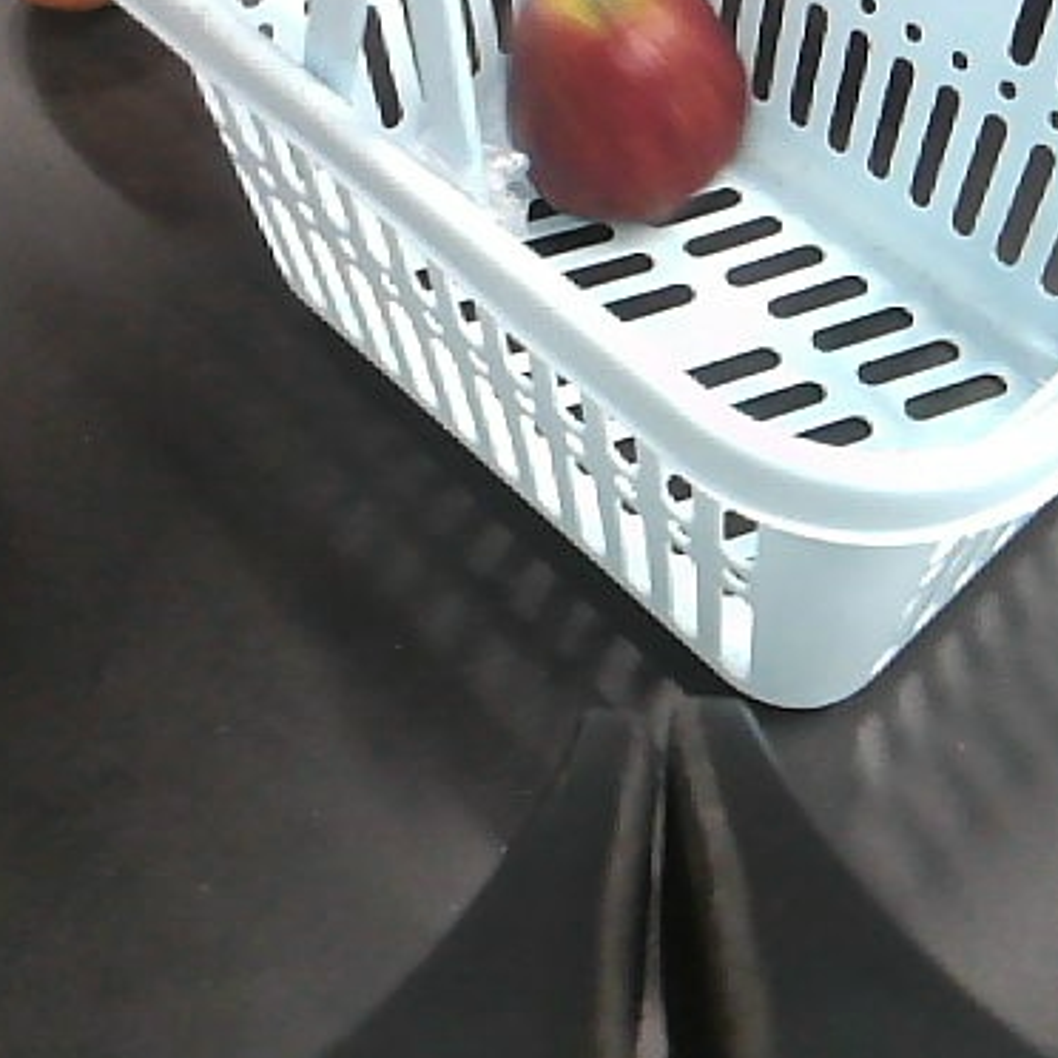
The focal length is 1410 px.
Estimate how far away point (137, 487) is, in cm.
39.8
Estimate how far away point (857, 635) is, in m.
0.312
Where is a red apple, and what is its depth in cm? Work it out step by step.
Pixel: (624, 69)
Endpoints: (510, 82), (746, 82)
Apparent size = 746 − 510 = 236 px
True size ≈ 7.0 cm
Distance from the camera = focal length × true size / apparent size = 1410 × 7.0 / 236 = 41.8 cm
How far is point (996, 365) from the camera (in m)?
0.421
